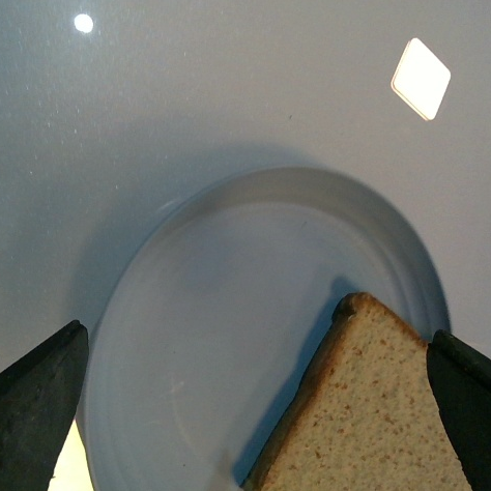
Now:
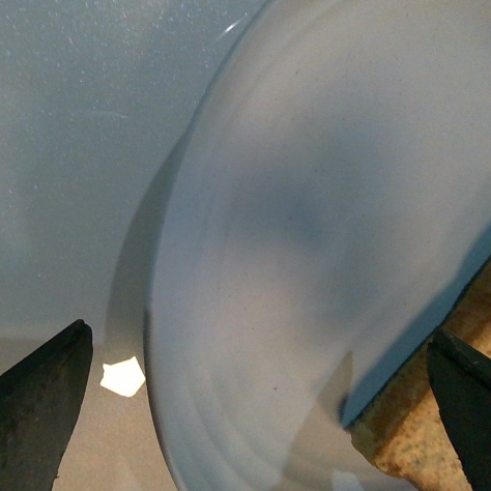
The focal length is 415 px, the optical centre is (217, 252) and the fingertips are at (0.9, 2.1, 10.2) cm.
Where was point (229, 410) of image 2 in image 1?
[153, 486]
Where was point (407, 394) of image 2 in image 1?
[270, 453]
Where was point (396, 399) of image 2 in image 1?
[265, 458]
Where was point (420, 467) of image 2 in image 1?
out of view
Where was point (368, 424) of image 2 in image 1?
[251, 479]
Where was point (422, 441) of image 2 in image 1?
[282, 484]
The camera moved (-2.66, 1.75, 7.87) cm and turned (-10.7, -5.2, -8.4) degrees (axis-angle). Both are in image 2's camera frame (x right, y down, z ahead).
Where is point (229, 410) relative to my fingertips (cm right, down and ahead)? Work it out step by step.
Match in image 1: (153, 486)
Lens distortion: small
Without the rotation = (153, 486) rotated by (10.7, 5.2, 8.4) degrees = (170, 383)
Parallax in x = 170 - 229 = -59 px
Pixels from centre = 170 - 217 = -47 px
Depth = (focal length * move right - pixels from centre * move ahead) / parallax = (415 * (-2.66) - (-47) * 7.87) / (-59) = (-1103.9 - (-369.89)) / (-59) = -734.01 / (-59) = 12.4 cm
Right of the camera = (x - centre x) * depth / focal length = (229 - 217) * 12.4 / 415 = 0.4 cm
Down from the camera = (y - centre y) * depth / focal length = (410 - 252) * 12.4 / 415 = 4.7 cm
Offset = (right, down, depth) - fingertips = (0.4, 4.7, 12.4) - (0.9, 2.1, 10.2) = (-0.5, 2.6, 2.2) cm
Would closing now pinch that exact spot? no
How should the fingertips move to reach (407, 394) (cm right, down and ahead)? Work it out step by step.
Match in image 1: (270, 453)
Lens distortion: small
Without the rotation = (270, 453) rotated by (10.7, 5.2, 8.4) degrees = (281, 374)
Parallax in x = 281 - 407 = -126 px
Pixels from centre = 281 - 217 = 64 px
Depth = (focal length * move right - pixels from centre * move ahead) / parallax = (415 * (-2.66) - 64 * 7.87) / (-126) = (-1103.9 - 503.68) / (-126) = -1607.58 / (-126) = 12.8 cm
Right of the camera = (x - centre x) * depth / focal length = (407 - 217) * 12.8 / 415 = 5.9 cm
Down from the camera = (y - centre y) * depth / focal length = (394 - 252) * 12.8 / 415 = 4.4 cm
Offset = (right, down, depth) - fingertips = (5.9, 4.4, 12.8) - (0.9, 2.1, 10.2) = (5.0, 2.3, 2.6) cm
Would closing now pinch that exact spot? no
